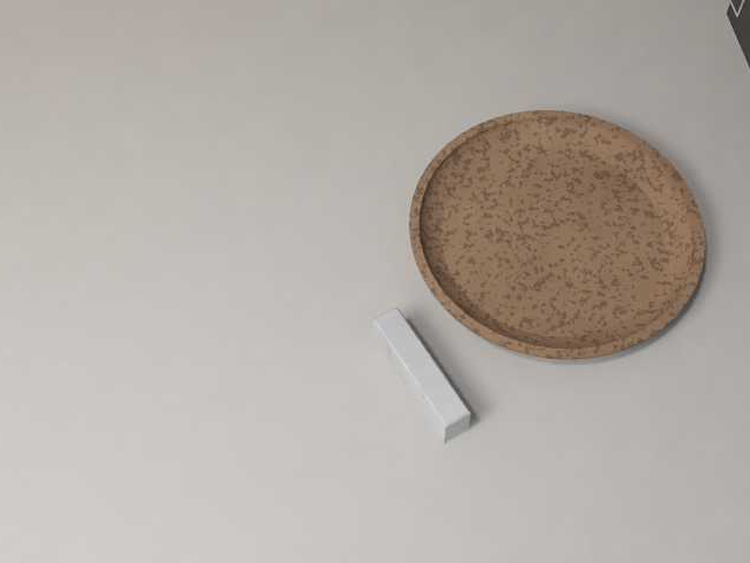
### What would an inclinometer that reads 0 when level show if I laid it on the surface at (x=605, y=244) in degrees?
About 0 deg

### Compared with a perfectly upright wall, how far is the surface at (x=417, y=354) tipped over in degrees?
About 90 deg

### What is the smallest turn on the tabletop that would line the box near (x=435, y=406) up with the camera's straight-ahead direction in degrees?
About 29 deg

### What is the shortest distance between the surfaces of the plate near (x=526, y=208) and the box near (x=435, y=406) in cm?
About 2 cm

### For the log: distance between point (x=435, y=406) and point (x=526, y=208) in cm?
About 12 cm

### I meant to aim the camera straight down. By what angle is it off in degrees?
About 30 deg

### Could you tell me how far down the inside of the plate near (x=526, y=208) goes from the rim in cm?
About 1 cm

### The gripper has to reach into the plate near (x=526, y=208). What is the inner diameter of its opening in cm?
About 12 cm

